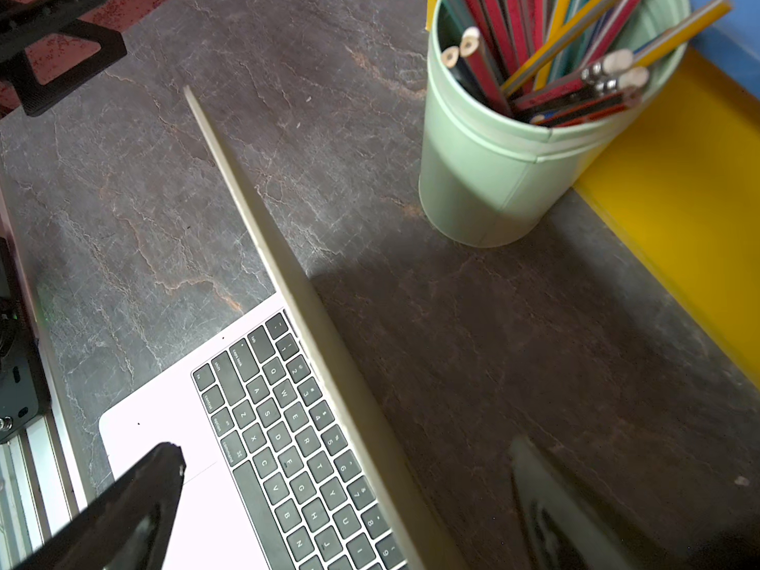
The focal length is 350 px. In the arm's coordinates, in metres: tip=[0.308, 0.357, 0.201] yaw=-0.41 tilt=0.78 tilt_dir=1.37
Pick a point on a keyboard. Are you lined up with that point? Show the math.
Keyboard: pixel (280, 416)
Where the gripper would land, going straight down: (389, 406)
Offset right in the image ≈ -0.087 m
Offset up in the image ≈ -0.008 m
Image right, in the arm's axes = (cos(yaw), sin(yaw)) = (cos(-0.41), sin(-0.41)) = (0.917, -0.399)
Image up, in the arm's axes = (-sin(yaw), cos(yaw)) = (0.399, 0.917)
Move = offset right * image right + offset up * image up = -0.087 * (0.917, -0.399) + (-0.008) * (0.399, 0.917) = (-0.083, 0.027) m
Target = tip + move = (0.308, 0.357) + (-0.083, 0.027) = (0.225, 0.384) m
Distance to move = sqrt((-0.083)^2 + 0.027^2) = 0.087 m
Lined up (within 0.02 m)? 0.087 >= 0.02, so no
